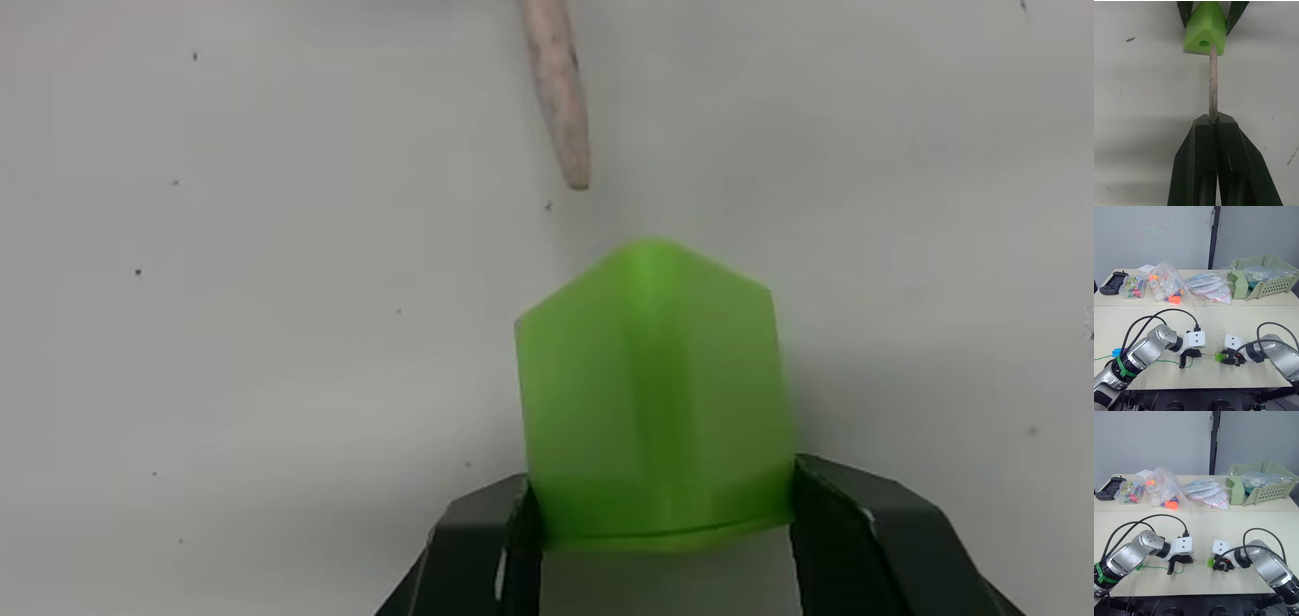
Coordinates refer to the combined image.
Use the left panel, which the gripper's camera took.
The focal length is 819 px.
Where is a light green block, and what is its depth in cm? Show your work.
Location: (645, 398)
Edge pixels: (634, 244), (673, 549)
Size in pixels = sqrt((673 - 634)^2 + (549 - 244)^2) = 307 px
Real size: about 3.0 cm
Distance = focal length * real size / size in pixels = 819 * 3.0 / 307 = 8.0 cm
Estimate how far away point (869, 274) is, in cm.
10.5
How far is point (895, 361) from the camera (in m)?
0.103
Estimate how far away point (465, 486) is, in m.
0.103
